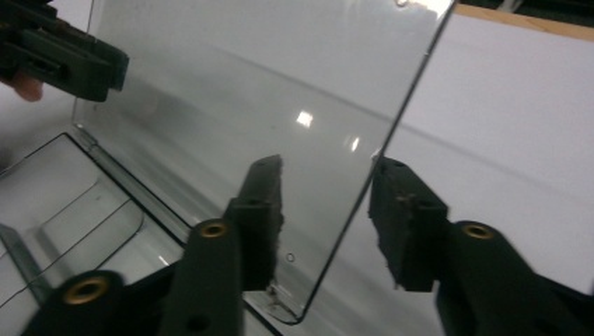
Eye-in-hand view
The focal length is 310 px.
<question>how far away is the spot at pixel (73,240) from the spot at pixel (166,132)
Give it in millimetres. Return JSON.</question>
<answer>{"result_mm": 97}</answer>
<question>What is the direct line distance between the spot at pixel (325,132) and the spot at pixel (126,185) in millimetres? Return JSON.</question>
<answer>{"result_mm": 145}</answer>
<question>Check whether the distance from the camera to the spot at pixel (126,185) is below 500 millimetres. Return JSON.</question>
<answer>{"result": true}</answer>
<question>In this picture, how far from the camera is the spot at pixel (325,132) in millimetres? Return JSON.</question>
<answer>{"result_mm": 220}</answer>
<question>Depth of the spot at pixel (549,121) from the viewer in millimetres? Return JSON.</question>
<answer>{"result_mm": 201}</answer>
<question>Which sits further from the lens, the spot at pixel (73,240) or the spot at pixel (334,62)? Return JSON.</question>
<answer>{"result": "spot at pixel (334,62)"}</answer>
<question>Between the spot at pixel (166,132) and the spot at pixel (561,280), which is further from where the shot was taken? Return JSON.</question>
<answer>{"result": "spot at pixel (166,132)"}</answer>
